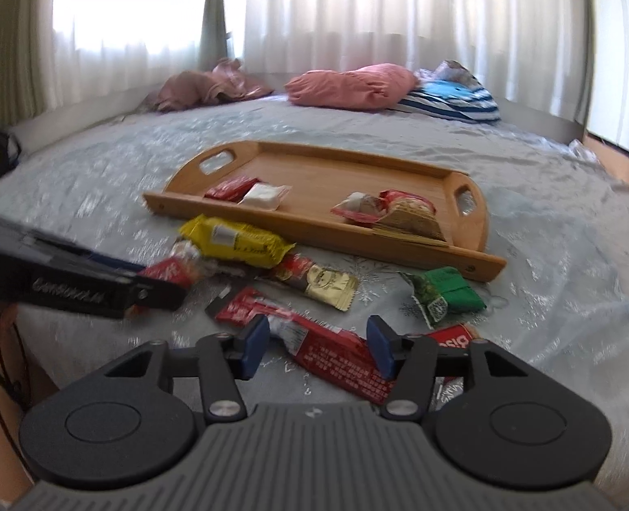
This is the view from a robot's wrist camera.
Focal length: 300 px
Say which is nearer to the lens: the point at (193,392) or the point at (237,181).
the point at (193,392)
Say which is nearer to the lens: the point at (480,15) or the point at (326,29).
the point at (480,15)
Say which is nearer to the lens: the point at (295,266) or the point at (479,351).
the point at (479,351)
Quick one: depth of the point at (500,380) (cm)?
6 centimeters
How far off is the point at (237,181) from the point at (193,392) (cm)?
26 centimeters
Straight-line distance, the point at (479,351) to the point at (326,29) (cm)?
188 centimeters
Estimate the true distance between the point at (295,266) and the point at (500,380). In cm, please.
17 centimeters
